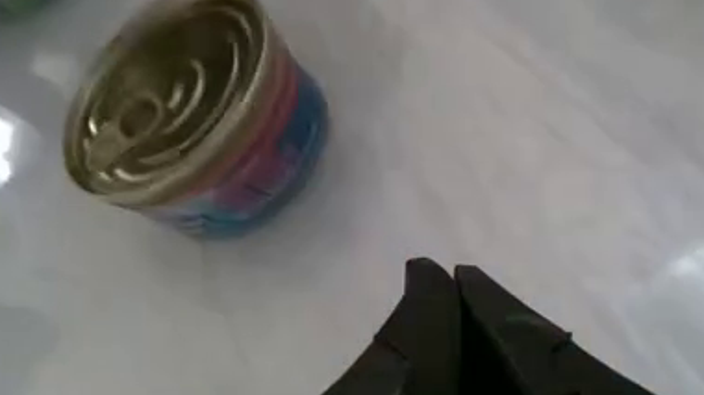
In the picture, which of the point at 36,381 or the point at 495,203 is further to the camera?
the point at 36,381

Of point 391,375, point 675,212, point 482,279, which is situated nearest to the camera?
point 391,375

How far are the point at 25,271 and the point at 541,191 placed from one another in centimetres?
22.5

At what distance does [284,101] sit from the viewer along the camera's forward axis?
0.191 m

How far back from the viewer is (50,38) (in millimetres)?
356

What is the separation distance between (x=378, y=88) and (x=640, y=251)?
0.355 feet

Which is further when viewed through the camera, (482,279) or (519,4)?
(519,4)

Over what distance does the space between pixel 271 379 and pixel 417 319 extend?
0.388 ft

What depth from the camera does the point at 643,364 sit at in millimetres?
138

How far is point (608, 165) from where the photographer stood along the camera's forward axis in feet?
0.534

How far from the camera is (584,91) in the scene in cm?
17.6

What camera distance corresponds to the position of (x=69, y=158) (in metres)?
0.208

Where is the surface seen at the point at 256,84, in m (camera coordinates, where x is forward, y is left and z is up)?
(0.182, 0.028, 0.034)

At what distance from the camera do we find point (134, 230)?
24.7cm

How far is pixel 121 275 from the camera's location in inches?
9.46

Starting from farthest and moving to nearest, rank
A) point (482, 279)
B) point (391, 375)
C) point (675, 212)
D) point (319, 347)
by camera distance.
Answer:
point (319, 347) > point (675, 212) > point (482, 279) > point (391, 375)

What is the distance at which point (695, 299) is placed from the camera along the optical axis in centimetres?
13.8

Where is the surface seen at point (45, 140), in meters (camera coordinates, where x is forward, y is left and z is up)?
(0.309, 0.153, 0.029)

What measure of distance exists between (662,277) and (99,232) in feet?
0.708

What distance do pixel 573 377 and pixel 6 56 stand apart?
39.8 centimetres

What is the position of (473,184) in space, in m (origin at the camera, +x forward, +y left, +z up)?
(0.181, -0.038, 0.004)

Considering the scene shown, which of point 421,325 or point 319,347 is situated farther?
point 319,347
